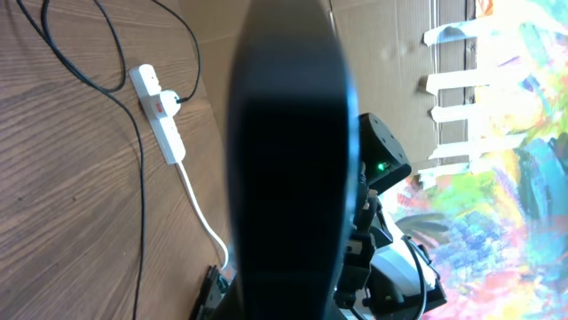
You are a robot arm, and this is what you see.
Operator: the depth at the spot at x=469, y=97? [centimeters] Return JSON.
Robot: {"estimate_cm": 95.7}
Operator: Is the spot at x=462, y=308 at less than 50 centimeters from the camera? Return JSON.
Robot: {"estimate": false}
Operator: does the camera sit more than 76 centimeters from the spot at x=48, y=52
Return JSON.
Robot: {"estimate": false}
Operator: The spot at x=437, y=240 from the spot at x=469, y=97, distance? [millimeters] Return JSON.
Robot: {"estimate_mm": 594}
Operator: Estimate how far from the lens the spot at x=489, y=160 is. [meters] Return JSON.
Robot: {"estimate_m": 1.048}
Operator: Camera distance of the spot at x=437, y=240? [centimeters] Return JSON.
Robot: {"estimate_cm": 119.5}
